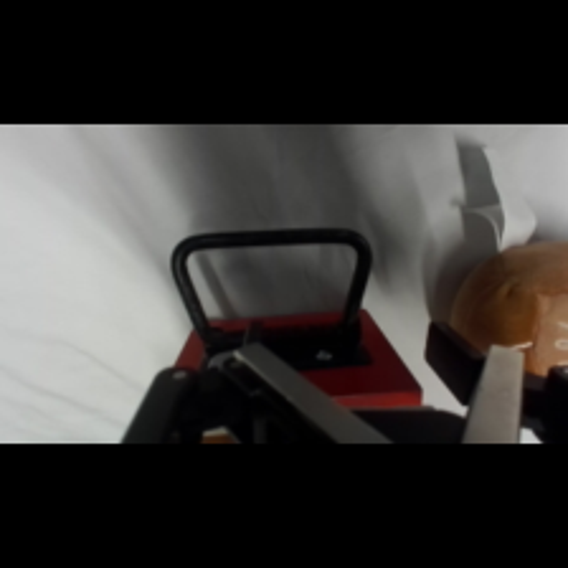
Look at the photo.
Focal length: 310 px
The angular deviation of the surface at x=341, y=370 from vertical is 5 deg.
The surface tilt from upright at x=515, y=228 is 64 deg.
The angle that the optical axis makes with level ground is 69 deg.
